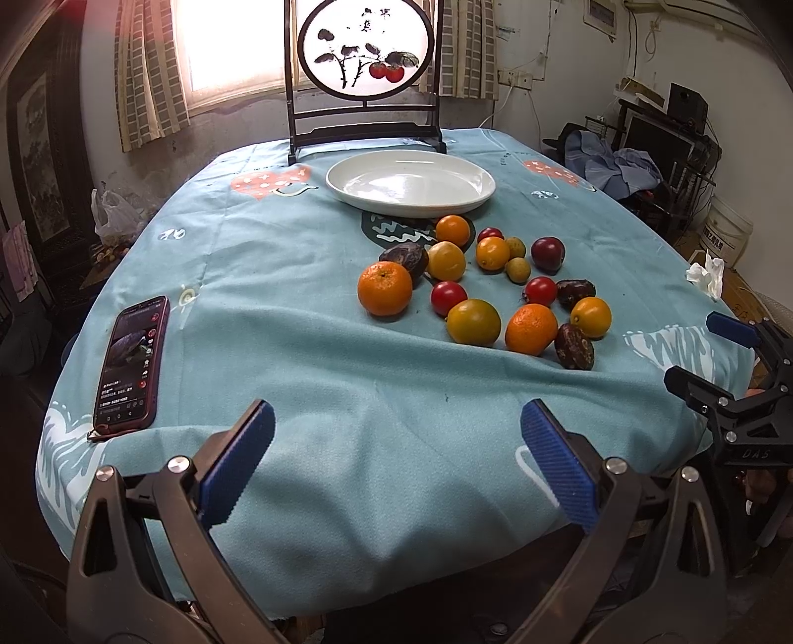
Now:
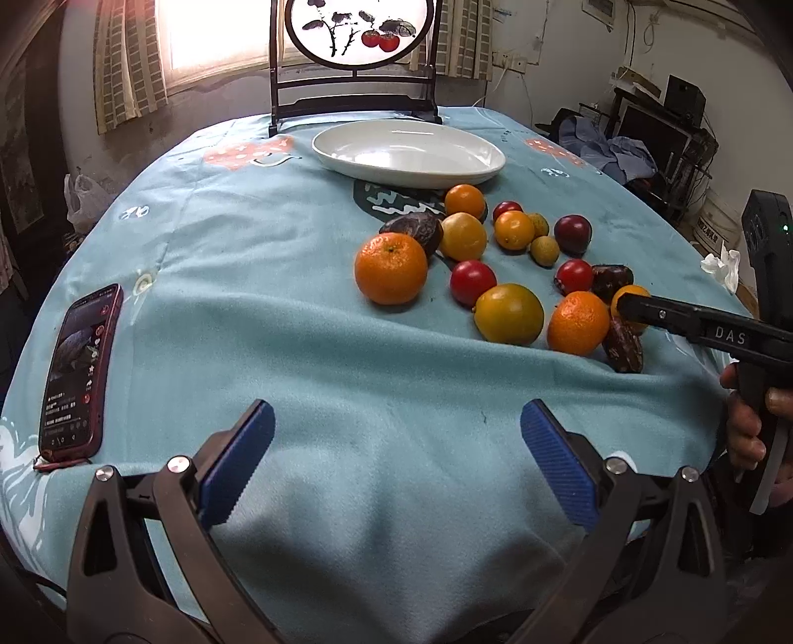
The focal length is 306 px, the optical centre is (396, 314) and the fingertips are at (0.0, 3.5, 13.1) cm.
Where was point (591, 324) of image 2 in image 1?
[535, 329]
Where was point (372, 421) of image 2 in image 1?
[363, 395]
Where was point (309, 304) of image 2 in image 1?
[323, 315]
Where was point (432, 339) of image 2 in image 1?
[409, 340]
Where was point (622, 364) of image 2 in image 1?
[570, 362]
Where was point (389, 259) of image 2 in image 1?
[381, 282]
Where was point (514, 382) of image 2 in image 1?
[472, 373]
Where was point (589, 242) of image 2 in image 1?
[561, 261]
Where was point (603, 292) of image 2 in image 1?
[566, 303]
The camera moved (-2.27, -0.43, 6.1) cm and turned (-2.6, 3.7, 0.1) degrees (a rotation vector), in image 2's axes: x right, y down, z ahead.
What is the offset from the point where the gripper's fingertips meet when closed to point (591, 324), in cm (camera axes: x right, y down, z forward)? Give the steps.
Match in image 1: (535, 329)
Lens distortion: too large to triangulate
Depth ≈ 14.9 cm
Right of the camera ≈ 11.1 cm
Down from the camera ≈ 0.6 cm
From the fingertips = (right, down, depth) − fingertips = (11.1, 0.6, 14.9) − (0.0, 3.5, 13.1) = (11.1, -2.9, 1.8) cm
Between the fingers? no
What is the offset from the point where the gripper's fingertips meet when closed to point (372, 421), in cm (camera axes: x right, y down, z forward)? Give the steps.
Match in image 1: (363, 395)
Lens distortion: small
Without the rotation = (363, 395) rotated by (2.6, -3.7, -0.1) degrees = (343, 381)
Shift in y = 381 − 421 = -40 px
Pixels from centre = 381 − 314 = 67 px
Depth = (focal length × move down − pixels from centre × move ahead) / shift = (306 × (-0.43) − 67 × 6.1) / (-40) = (-131.58 − 408.7) / (-40) = -540.28 / (-40) = 13.5 cm
Right of the camera ≈ -1.1 cm
Down from the camera ≈ 4.9 cm
From the fingertips = (right, down, depth) − fingertips = (-1.1, 4.9, 13.5) − (0.0, 3.5, 13.1) = (-1.1, 1.4, 0.4) cm
Between the fingers? maybe
